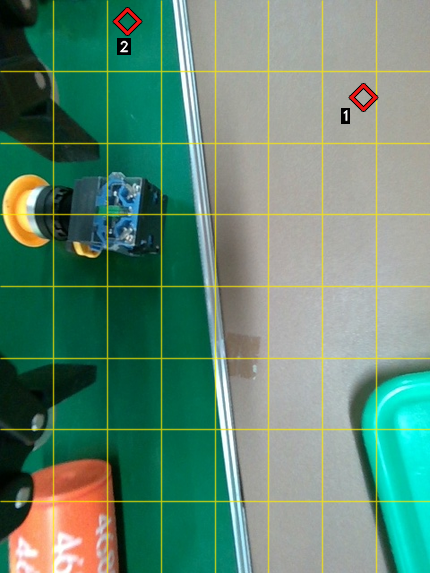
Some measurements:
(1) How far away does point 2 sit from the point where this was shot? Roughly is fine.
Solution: The camera is separated from point 2 by 20 cm.
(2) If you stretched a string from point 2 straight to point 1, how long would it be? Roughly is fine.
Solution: The distance separating point 2 and point 1 is roughly 16 cm.
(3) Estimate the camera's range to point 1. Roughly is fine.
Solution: The distance between the camera and point 1 comes out to 24 cm.
